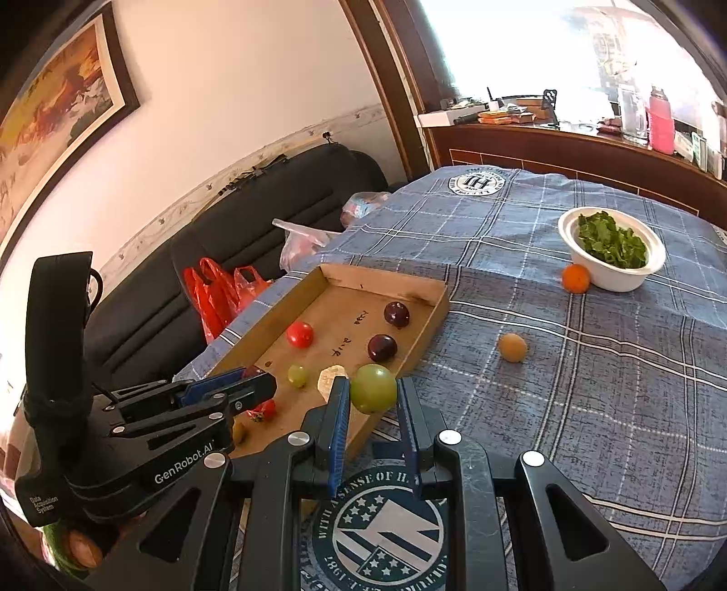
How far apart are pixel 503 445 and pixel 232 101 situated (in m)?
1.62

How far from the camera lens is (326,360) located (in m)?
0.31

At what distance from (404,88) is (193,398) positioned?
1552 mm

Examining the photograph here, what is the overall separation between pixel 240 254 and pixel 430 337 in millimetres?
1042

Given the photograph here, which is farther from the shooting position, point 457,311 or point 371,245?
point 371,245

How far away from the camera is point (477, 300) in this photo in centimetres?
30.3

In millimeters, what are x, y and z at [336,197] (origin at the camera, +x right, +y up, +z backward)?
(-158, 521, -1193)

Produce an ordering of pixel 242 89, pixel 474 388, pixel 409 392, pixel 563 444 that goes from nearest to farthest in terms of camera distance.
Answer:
pixel 409 392
pixel 563 444
pixel 474 388
pixel 242 89

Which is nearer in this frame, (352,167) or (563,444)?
(563,444)

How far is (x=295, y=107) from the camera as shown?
3.731 feet

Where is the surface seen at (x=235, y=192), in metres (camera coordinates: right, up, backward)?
(-0.628, 0.556, -1.102)

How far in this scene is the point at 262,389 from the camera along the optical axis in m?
0.17

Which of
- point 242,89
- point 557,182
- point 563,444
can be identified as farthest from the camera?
point 242,89

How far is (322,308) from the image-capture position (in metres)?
0.38

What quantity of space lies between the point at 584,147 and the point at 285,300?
813 millimetres

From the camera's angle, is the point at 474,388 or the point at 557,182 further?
the point at 557,182

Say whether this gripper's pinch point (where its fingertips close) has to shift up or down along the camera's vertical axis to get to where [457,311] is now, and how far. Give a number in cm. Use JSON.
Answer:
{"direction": "up", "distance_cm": 3.8}

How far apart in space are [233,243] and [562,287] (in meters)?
1.16

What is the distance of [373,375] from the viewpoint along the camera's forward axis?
0.12 m

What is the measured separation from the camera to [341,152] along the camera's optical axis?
116.0cm

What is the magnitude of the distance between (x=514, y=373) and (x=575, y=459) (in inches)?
3.90

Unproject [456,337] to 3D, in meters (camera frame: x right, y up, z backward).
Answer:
(0.088, -0.025, -0.277)

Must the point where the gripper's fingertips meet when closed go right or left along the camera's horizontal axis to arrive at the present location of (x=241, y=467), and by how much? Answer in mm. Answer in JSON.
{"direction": "left", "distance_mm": 39}

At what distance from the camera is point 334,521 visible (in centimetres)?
17.5

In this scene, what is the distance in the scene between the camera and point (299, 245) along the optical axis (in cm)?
98.6

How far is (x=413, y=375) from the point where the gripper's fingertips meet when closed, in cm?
14.0

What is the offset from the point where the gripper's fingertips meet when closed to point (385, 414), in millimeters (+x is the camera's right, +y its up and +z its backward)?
(12, -55, -110)
